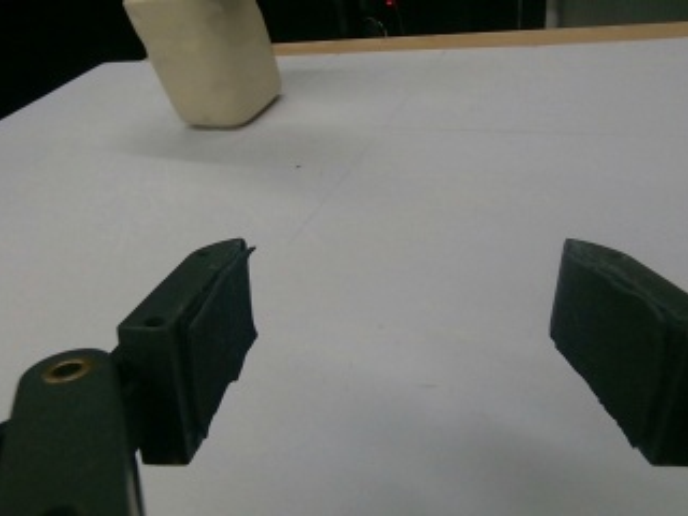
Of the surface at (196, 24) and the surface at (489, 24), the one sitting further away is the surface at (489, 24).
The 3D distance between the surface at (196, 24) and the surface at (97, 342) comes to 23.8 cm.
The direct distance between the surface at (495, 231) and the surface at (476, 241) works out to 1.3 cm.
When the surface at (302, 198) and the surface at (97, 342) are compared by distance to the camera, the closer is the surface at (97, 342).
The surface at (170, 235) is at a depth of 30.1 cm.
